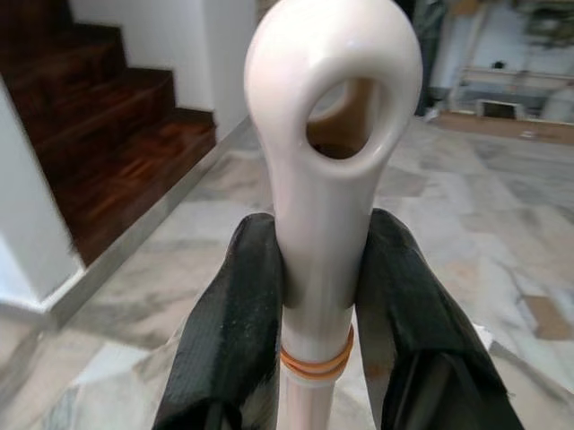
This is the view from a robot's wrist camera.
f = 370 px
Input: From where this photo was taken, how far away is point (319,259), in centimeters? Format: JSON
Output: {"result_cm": 8}
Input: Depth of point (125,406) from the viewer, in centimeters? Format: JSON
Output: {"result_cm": 82}
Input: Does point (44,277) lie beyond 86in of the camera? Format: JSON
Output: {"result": false}
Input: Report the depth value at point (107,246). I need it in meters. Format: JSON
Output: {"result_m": 1.07}
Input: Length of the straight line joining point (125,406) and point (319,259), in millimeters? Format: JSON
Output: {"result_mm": 929}
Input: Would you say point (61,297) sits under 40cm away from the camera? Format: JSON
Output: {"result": false}
